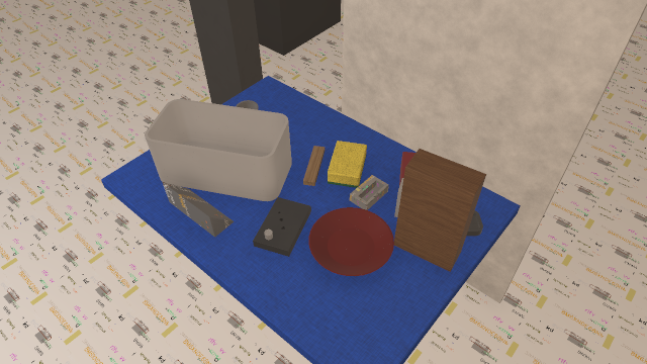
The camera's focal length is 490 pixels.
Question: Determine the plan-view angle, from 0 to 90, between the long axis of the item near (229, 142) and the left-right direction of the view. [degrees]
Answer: ~14°

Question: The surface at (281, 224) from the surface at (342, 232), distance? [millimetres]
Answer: ~117 millimeters

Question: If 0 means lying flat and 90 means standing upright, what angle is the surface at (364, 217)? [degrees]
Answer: ~33°

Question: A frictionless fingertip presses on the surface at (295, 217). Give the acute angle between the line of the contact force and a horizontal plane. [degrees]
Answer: ~90°

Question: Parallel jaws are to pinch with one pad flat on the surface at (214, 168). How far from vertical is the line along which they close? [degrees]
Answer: ~90°

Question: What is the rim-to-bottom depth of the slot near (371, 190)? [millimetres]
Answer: ~17 millimeters

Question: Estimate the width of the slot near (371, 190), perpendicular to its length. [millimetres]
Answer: ~22 millimeters

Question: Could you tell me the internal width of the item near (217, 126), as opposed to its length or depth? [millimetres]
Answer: ~128 millimeters

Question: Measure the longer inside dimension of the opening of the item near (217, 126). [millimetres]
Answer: ~257 millimeters

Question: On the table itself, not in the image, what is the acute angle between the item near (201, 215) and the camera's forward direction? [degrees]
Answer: ~49°

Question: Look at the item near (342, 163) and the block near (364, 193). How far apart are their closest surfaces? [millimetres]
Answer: ~8 millimeters

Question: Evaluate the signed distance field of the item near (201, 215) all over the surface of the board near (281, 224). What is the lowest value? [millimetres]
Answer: ~63 millimeters

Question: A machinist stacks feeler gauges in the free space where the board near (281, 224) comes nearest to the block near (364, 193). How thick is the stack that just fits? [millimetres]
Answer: ~83 millimeters

